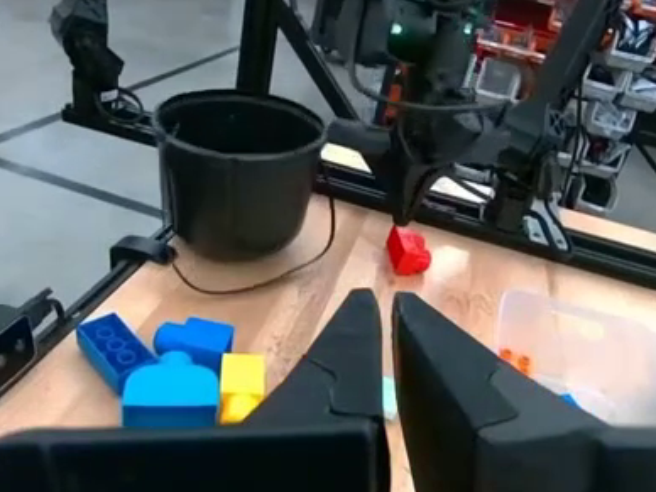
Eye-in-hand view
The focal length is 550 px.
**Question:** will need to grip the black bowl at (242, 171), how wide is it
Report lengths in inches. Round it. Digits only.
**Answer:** 6

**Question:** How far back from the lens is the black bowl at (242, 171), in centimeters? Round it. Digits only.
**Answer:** 49

